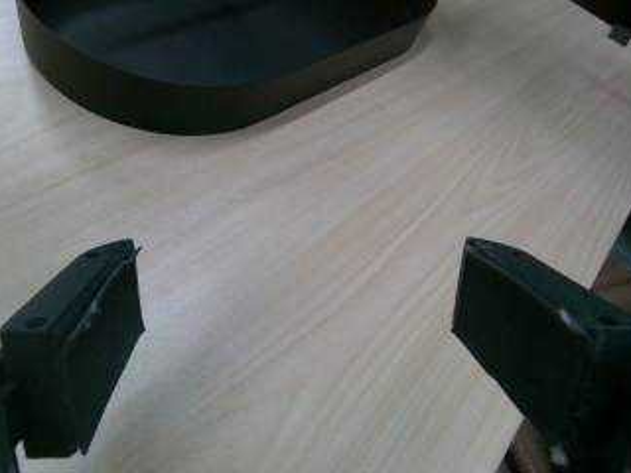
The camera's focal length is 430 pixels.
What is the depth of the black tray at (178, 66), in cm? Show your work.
Physical size: about 19.0 cm
Opposite edges: (38, 67), (369, 67)
Apparent size = 369 - 38 = 331 px
Distance from the camera = focal length * physical size / apparent size = 430 * 19.0 / 331 = 24.7 cm
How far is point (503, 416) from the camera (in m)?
0.168
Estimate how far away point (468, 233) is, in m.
0.221
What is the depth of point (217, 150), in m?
0.206
